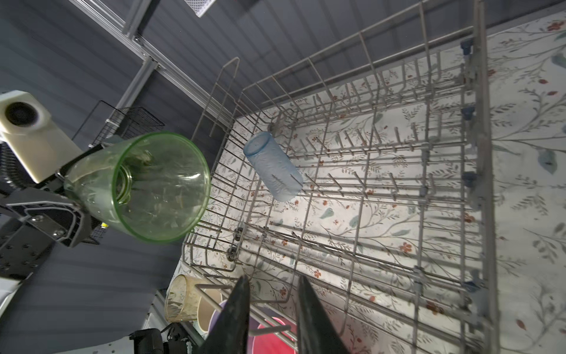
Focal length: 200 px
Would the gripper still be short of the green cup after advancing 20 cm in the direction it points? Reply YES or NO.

NO.

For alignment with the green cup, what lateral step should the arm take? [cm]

left by 10.5

